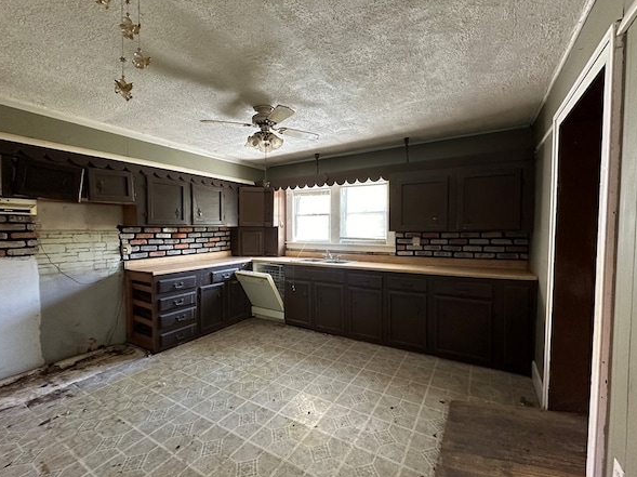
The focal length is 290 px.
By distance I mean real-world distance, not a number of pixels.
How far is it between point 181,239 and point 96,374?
179 centimetres

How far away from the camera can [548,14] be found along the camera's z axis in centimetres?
141

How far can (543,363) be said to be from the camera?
86.4 inches

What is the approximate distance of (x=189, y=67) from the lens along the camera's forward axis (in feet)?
6.22

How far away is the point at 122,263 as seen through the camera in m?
3.39

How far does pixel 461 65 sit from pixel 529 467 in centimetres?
243

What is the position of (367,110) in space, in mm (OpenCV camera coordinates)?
(450, -1170, 2635)

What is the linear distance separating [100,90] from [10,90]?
26.9 inches

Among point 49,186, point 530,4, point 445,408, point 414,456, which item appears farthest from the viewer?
point 49,186

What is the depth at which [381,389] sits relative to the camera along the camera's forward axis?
2408 millimetres

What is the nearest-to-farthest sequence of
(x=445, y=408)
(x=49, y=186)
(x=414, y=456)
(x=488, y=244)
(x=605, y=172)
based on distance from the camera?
1. (x=605, y=172)
2. (x=414, y=456)
3. (x=445, y=408)
4. (x=49, y=186)
5. (x=488, y=244)

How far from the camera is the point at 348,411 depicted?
2.13 meters

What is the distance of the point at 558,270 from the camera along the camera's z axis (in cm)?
194

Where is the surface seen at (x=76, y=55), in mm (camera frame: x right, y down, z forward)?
(-1475, -1116, 1782)

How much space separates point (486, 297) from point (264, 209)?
10.6 ft

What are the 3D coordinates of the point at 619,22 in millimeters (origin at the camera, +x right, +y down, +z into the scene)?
(1124, -808, 1059)

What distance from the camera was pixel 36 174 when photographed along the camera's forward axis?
2.56 meters

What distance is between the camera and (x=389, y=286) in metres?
3.21

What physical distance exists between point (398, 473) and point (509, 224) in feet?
7.91

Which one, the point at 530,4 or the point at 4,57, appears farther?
the point at 4,57

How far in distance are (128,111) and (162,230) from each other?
1.53m

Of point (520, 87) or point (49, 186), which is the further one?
point (49, 186)

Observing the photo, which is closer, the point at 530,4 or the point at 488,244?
the point at 530,4
